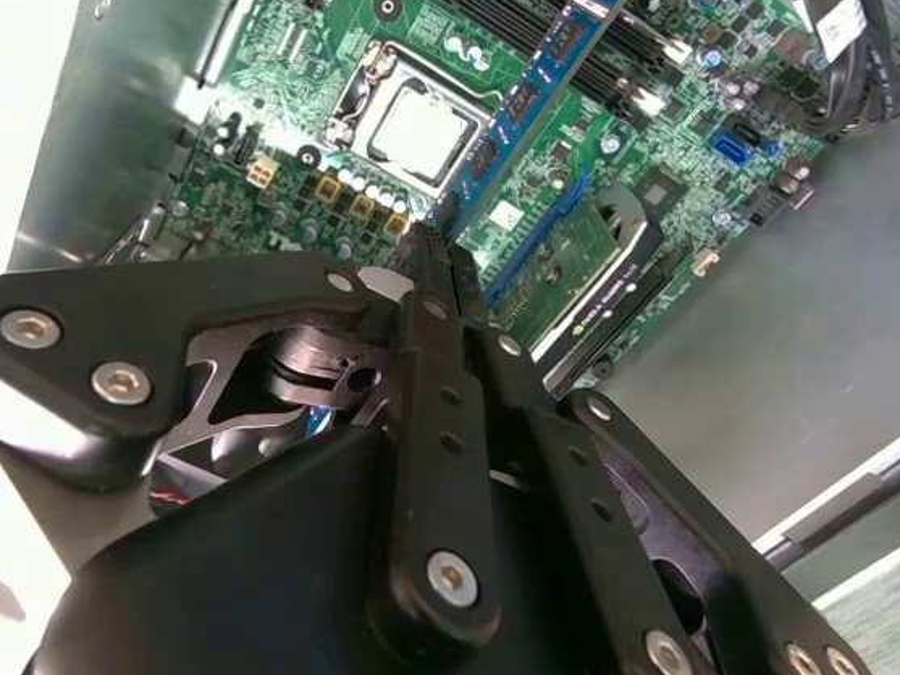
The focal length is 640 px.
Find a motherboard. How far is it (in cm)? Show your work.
Position in the image: (385, 41)
Edge pixels: (234, 43), (771, 217)
Size in pixels = √((771 − 234)² + (217 − 43)²) = 564 px
Real size ≈ 25.2 cm
Distance = focal length × real size ÷ size in pixels = 640 × 25.2 ÷ 564 = 28.6 cm
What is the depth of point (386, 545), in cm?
6.8
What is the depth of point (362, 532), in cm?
7.5
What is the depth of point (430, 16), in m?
0.264
